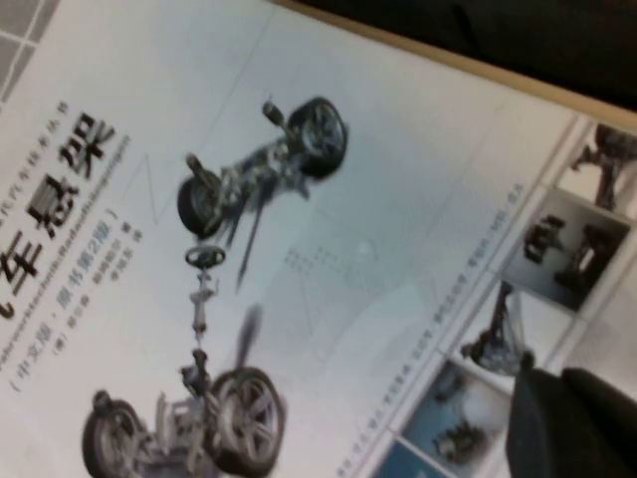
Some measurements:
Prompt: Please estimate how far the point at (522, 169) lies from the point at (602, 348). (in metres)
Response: about 0.056 m

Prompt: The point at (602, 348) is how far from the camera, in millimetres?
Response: about 164 mm

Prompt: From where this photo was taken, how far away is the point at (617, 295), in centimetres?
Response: about 16.4 cm

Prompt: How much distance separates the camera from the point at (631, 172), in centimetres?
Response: about 16.7 cm

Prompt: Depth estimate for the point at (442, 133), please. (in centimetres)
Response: about 19.4 cm

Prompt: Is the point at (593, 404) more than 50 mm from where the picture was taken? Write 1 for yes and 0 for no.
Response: 1

